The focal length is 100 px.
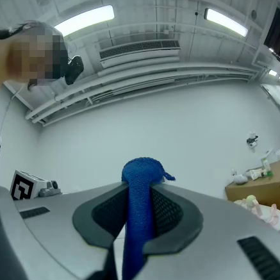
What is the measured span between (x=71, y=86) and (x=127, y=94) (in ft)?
3.695

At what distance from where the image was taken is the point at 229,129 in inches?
50.44

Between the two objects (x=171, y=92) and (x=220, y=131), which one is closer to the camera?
(x=220, y=131)

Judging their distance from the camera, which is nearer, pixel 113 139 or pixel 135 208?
pixel 135 208

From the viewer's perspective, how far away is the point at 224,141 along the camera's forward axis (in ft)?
3.995

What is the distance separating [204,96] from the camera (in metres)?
1.629

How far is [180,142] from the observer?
130.3cm

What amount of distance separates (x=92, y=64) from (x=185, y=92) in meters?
1.826

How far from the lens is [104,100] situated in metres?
1.688

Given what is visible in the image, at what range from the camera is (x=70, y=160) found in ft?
4.516

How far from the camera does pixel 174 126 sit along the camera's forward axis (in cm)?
141.8

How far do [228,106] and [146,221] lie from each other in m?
2.382

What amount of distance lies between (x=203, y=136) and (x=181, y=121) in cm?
41.3

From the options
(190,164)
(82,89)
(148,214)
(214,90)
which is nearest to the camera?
(148,214)

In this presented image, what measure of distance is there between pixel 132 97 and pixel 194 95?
123.0cm

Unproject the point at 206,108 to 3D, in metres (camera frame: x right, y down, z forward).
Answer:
(1.219, -0.564, 1.501)

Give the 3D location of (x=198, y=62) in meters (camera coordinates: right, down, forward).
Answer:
(1.087, -1.430, 1.314)

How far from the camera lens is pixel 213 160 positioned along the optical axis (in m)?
1.139

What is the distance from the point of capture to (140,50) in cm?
109.4

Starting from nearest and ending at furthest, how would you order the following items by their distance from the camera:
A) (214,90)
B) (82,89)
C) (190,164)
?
(190,164) → (82,89) → (214,90)

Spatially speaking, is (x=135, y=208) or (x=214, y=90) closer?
(x=135, y=208)

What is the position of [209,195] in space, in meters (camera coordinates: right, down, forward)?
(0.860, 0.701, 0.970)

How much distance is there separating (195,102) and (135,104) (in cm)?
112.5
